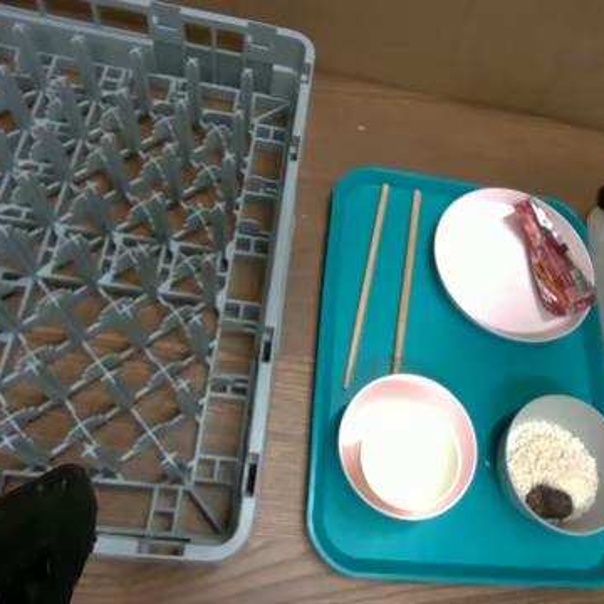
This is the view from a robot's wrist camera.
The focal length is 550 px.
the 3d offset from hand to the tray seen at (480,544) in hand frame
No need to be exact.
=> right by 4 inches, then down by 13 inches, then forward by 11 inches
